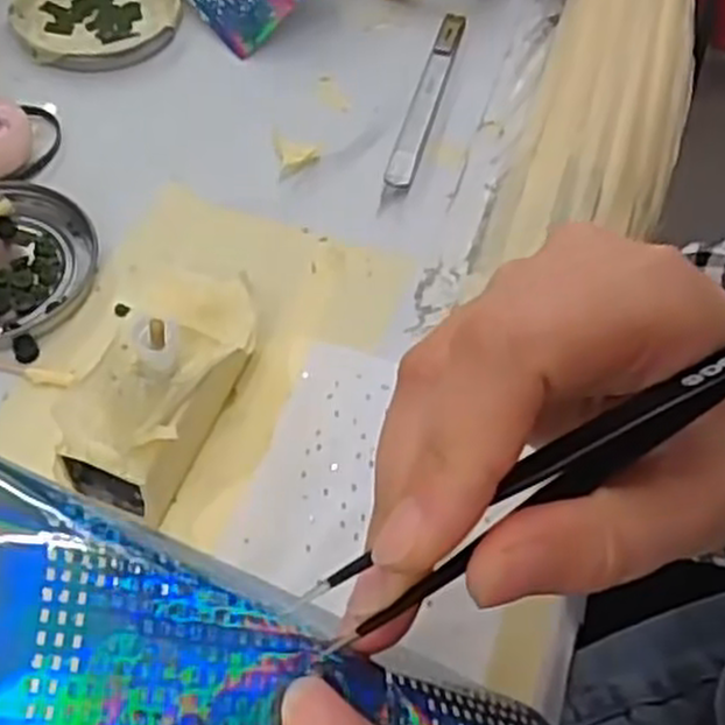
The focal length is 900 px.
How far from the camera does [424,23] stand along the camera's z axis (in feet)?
1.490

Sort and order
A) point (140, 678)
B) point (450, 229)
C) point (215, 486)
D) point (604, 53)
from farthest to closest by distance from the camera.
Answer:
1. point (604, 53)
2. point (450, 229)
3. point (215, 486)
4. point (140, 678)

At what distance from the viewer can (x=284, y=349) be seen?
0.328 m

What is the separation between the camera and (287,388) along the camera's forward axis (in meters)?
0.318

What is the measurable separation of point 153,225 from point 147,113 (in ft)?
0.287

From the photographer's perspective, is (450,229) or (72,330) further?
(450,229)

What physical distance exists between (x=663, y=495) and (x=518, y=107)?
0.902 ft

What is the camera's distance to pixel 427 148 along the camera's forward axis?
1.297 feet

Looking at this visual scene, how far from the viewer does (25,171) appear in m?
0.372

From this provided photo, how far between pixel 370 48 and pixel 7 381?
24.0 cm

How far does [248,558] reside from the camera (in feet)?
0.922

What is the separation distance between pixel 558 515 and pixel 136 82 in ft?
1.091

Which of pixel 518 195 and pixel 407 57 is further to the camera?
pixel 407 57

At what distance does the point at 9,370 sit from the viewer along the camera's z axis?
1.030 ft

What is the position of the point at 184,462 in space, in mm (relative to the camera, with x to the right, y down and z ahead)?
(-60, 33, 299)

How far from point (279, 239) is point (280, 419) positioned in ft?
0.272

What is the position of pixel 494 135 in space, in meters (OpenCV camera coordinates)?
(0.058, -0.101, 0.404)

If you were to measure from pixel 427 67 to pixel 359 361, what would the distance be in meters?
0.174

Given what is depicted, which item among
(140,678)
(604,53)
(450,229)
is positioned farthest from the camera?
(604,53)

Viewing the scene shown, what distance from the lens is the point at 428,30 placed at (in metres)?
0.449

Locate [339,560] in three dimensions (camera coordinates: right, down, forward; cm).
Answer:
(-0.8, 6.1, 28.4)

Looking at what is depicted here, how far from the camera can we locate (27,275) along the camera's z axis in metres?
0.337
